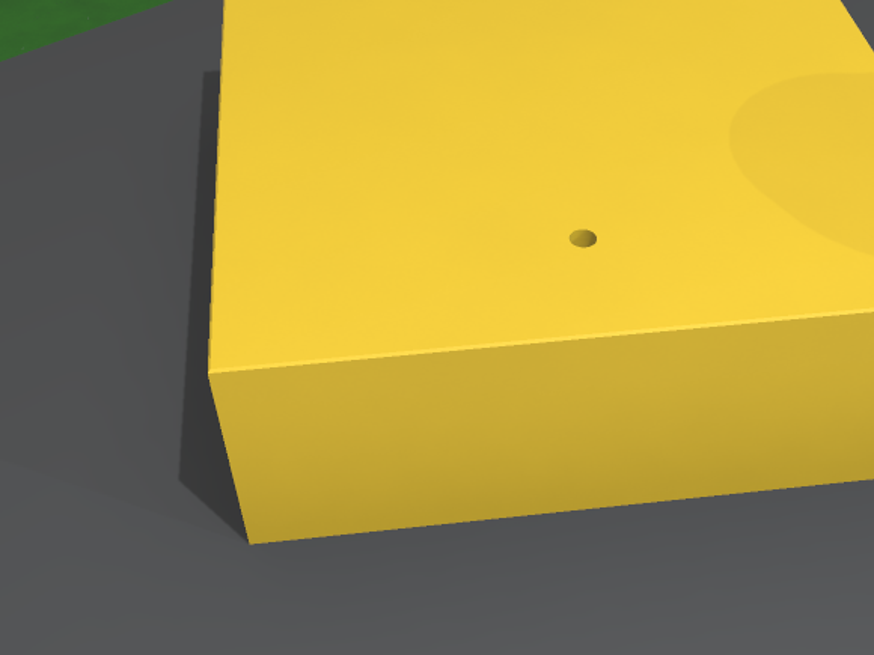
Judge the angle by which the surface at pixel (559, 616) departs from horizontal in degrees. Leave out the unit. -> 0
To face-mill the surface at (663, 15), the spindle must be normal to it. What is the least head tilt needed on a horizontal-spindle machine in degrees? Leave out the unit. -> 90
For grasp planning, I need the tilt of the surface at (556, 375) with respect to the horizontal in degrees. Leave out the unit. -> 90
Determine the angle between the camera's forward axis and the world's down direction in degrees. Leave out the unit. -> 45
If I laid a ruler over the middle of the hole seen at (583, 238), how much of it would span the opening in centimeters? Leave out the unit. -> 0.5
